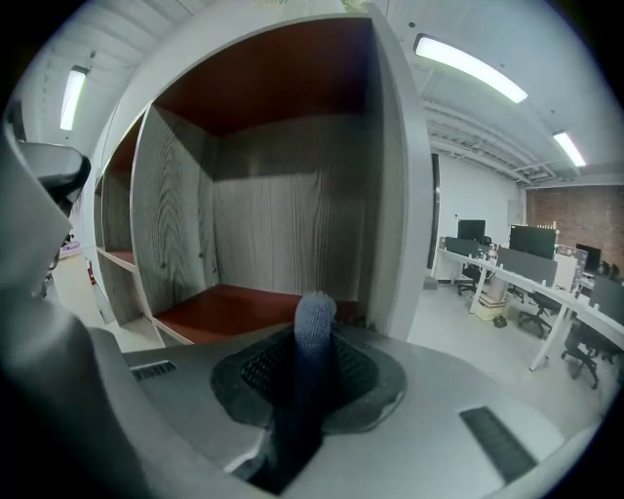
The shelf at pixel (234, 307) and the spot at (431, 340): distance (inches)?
The actual distance between the shelf at pixel (234, 307) and the spot at (431, 340) is close to 78.5 inches.
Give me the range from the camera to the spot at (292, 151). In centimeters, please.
The camera is separated from the spot at (292, 151) by 18.3 centimeters.
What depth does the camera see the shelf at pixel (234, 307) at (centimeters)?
The depth of the shelf at pixel (234, 307) is 17.4 centimeters.
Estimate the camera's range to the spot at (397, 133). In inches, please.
The spot at (397, 133) has a depth from the camera of 2.6 inches.
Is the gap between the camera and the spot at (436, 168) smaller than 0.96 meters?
No.
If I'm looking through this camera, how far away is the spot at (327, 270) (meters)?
Along the camera's viewing axis, the spot at (327, 270) is 0.207 meters out.
